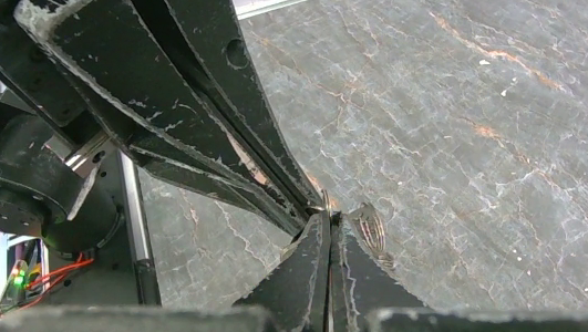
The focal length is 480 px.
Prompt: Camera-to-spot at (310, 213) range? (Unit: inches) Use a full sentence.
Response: The range from the camera to the spot at (310, 213) is 6.9 in.

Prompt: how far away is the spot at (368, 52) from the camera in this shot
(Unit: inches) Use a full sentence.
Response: The camera's distance to the spot at (368, 52) comes out to 21.1 in.

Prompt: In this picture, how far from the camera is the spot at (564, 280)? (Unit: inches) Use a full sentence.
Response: In camera coordinates, the spot at (564, 280) has a depth of 14.5 in.

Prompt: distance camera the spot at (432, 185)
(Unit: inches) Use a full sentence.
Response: The range from the camera to the spot at (432, 185) is 17.0 in.

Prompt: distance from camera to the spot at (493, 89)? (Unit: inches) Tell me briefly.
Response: The spot at (493, 89) sits 19.1 in from the camera.

